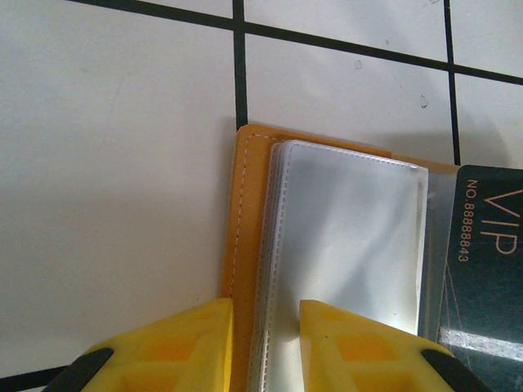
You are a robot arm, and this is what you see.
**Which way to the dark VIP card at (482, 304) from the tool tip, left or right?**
right

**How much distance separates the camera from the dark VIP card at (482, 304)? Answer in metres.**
about 0.105 m

